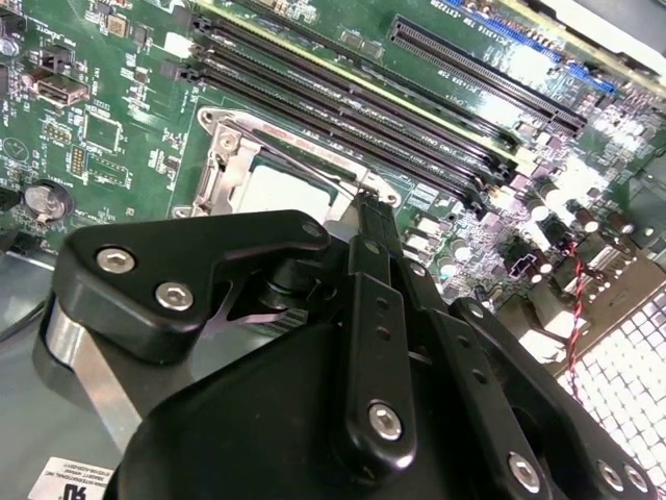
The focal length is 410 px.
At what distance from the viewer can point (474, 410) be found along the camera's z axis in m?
0.07

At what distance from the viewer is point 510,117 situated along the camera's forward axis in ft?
0.58

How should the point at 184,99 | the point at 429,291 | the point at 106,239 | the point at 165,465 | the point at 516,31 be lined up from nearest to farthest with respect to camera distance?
the point at 165,465
the point at 106,239
the point at 429,291
the point at 516,31
the point at 184,99

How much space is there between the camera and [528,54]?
162 mm

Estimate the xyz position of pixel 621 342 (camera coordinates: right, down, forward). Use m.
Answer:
(0.133, 0.043, 0.187)

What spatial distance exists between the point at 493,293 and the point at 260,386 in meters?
0.19

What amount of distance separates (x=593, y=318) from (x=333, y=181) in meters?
0.15

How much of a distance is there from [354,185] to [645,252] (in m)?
0.14

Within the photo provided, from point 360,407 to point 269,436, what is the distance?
1.4 centimetres

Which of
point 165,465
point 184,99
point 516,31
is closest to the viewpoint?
point 165,465

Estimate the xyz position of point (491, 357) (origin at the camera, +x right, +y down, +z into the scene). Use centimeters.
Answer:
(4.2, 2.9, 10.8)

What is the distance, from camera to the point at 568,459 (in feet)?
0.27

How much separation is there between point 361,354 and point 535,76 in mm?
150

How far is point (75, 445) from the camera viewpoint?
174mm

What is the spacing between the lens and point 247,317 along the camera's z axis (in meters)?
0.11

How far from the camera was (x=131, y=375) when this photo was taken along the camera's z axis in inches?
2.69

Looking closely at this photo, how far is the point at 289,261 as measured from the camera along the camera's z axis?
10.7 cm

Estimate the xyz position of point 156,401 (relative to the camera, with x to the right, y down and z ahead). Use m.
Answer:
(-0.029, 0.025, 0.066)

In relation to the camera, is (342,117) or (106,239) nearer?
(106,239)

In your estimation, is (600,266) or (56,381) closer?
(56,381)

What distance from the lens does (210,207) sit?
0.674ft

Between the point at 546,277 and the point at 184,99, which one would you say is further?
the point at 546,277

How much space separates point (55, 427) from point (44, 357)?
5.07 inches
